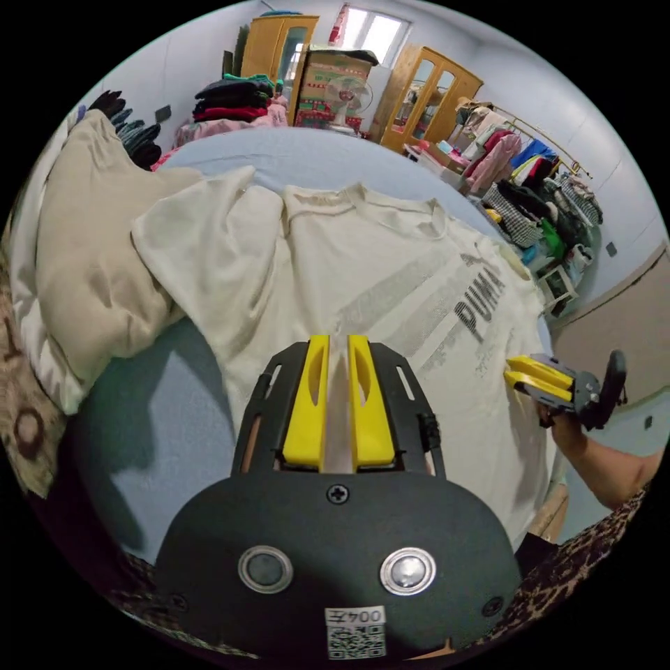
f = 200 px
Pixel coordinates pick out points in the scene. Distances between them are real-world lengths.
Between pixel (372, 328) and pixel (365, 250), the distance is 0.13 metres.
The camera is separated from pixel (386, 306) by 0.25 metres.
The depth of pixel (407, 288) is 0.27 metres.
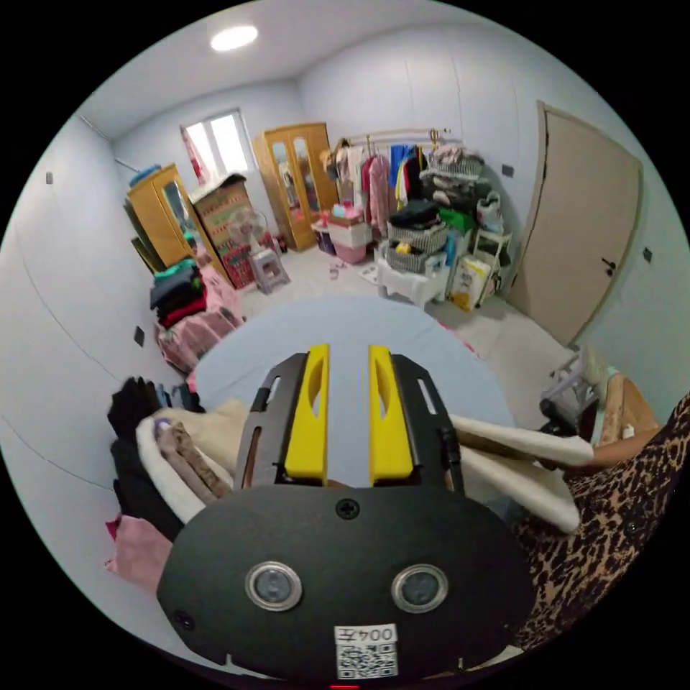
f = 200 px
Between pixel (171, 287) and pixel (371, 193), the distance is 2.32 metres.
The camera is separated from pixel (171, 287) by 1.19 metres.
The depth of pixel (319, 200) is 2.96 metres.
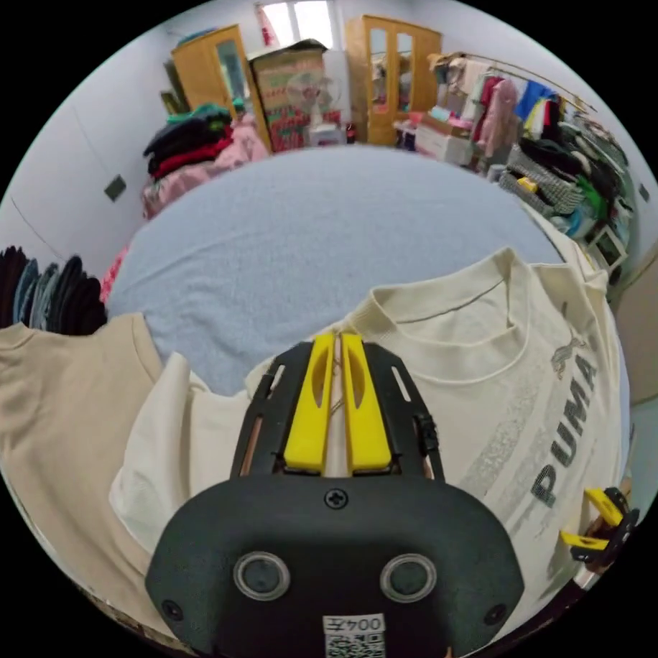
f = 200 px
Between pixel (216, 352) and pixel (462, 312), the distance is 0.29 metres.
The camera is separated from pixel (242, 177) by 0.39 metres.
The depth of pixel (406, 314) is 0.20 metres.
